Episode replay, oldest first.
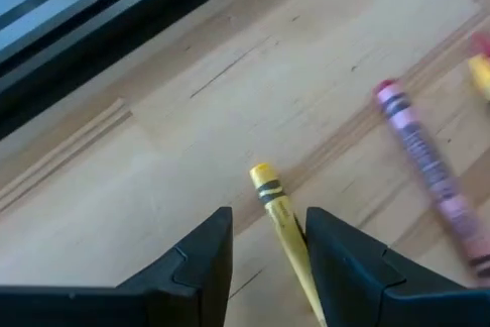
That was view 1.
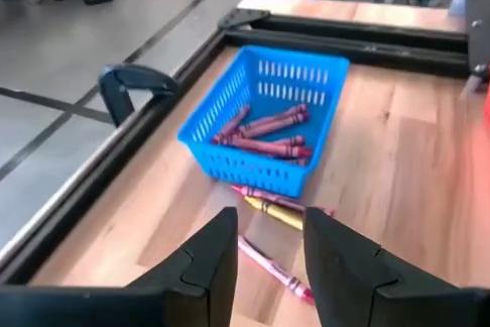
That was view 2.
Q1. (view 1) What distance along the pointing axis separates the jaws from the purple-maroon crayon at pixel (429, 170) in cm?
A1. about 1.2 cm

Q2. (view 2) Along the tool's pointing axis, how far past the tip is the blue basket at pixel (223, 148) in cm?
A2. about 14.3 cm

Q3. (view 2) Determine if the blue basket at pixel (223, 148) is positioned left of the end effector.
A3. yes

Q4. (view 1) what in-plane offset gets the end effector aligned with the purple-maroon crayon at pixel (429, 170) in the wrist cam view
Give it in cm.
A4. right 5.6 cm, up 1.5 cm

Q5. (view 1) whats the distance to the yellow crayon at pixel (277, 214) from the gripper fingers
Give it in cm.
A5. about 0.8 cm

